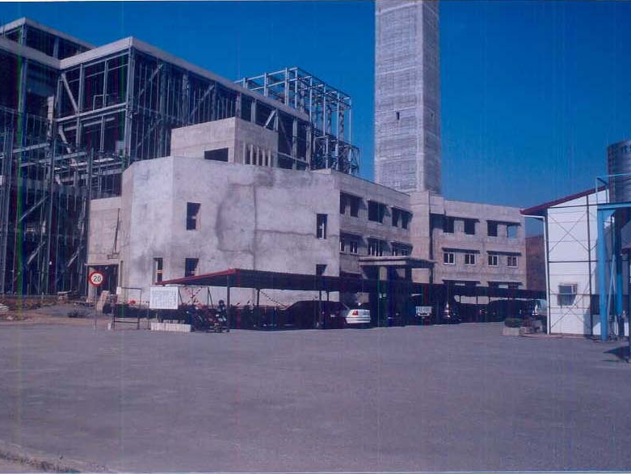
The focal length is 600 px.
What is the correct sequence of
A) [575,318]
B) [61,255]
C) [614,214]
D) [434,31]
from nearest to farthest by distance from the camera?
1. [614,214]
2. [575,318]
3. [61,255]
4. [434,31]

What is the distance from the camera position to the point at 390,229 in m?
56.0

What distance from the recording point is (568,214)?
99.6ft

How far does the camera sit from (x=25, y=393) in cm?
954

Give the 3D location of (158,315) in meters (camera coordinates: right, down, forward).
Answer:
(-7.83, 3.90, 30.17)

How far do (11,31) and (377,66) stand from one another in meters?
35.7

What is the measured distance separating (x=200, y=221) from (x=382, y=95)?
2781 cm

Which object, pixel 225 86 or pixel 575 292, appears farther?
pixel 225 86

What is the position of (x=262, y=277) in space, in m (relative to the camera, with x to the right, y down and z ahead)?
(-2.57, 1.93, 29.06)

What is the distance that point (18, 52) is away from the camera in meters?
54.4

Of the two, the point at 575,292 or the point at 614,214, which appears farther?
the point at 575,292

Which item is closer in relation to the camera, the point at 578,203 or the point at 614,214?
the point at 614,214

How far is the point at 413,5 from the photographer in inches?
2225

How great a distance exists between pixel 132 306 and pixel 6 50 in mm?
31525

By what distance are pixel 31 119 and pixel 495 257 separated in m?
48.3

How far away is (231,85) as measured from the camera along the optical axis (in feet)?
214

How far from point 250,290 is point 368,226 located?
14152mm

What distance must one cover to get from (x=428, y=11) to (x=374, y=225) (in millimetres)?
21914

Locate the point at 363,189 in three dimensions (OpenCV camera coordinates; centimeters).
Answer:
(420, -409, 5186)

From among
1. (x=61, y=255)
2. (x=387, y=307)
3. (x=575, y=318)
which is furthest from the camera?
(x=61, y=255)

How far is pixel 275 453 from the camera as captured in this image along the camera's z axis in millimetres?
6210

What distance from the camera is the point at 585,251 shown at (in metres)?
29.8

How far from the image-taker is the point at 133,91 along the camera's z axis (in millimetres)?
54914
